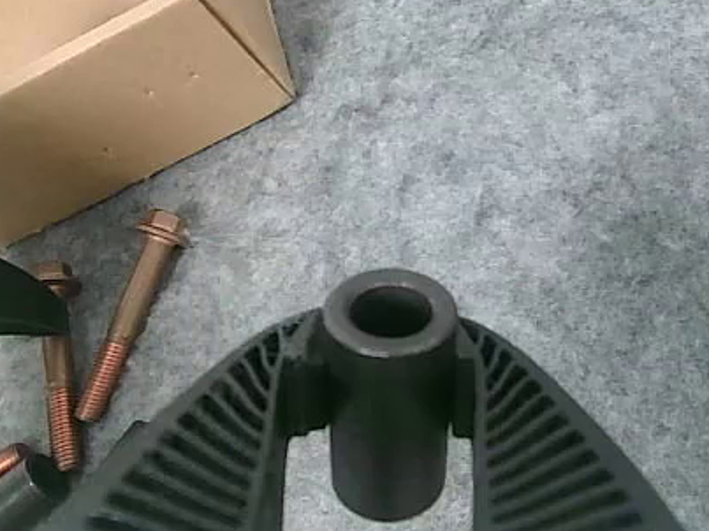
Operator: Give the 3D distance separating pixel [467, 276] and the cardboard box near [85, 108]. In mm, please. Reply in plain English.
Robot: The Euclidean distance from pixel [467, 276] to the cardboard box near [85, 108] measures 140 mm.
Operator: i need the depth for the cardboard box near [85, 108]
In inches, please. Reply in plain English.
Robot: The range from the camera to the cardboard box near [85, 108] is 10.8 in.
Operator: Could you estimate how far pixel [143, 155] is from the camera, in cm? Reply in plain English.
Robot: Pixel [143, 155] has a depth from the camera of 30.3 cm.
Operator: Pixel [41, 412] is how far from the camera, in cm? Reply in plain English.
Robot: Pixel [41, 412] appears at a camera distance of 29.6 cm.
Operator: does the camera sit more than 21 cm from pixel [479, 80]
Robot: yes
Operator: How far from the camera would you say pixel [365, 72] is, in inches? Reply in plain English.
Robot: The distance between the lens and pixel [365, 72] is 11.5 in.
